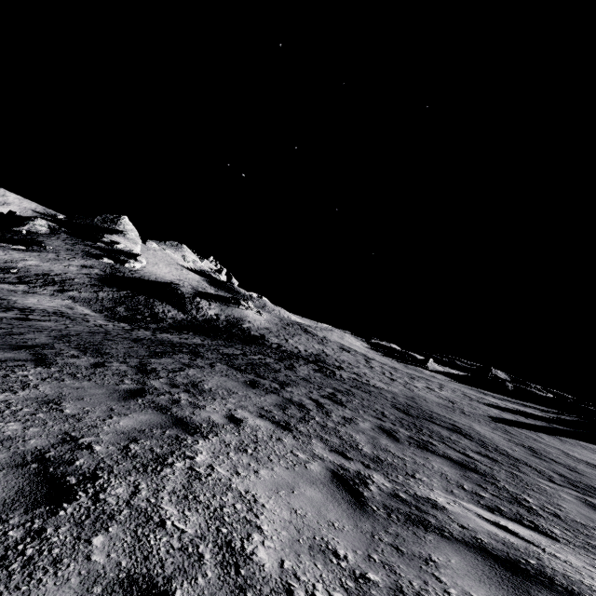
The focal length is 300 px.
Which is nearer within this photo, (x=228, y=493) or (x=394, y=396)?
(x=228, y=493)

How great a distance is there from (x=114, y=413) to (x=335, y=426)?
453 centimetres

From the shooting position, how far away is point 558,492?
630 centimetres

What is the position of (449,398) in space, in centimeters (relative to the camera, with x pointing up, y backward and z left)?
(-679, -2020, -1026)

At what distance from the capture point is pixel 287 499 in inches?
121

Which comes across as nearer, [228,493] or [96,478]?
[96,478]

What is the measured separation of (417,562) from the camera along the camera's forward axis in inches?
99.5

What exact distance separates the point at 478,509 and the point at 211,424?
4.15m

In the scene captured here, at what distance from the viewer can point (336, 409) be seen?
8.70 m

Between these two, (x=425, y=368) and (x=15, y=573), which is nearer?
(x=15, y=573)

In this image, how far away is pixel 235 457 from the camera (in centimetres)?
376

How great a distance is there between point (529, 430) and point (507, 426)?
1.70 meters

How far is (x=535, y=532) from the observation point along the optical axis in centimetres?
409

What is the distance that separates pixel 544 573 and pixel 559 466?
28.9ft

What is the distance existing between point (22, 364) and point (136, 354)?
4206 mm

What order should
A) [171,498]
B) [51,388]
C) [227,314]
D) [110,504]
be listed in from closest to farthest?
[110,504]
[171,498]
[51,388]
[227,314]

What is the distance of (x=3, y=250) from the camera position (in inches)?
1443

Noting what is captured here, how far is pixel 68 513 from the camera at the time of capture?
208 cm

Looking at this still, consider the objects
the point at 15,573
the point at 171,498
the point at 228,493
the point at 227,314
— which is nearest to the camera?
the point at 15,573

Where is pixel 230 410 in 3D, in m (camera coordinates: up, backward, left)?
(-2.29, -6.08, 1.38)

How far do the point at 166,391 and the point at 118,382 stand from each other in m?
0.95

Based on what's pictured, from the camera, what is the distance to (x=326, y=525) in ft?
9.17

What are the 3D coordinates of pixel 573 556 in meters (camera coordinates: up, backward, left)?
(-2.97, -3.43, -3.17)
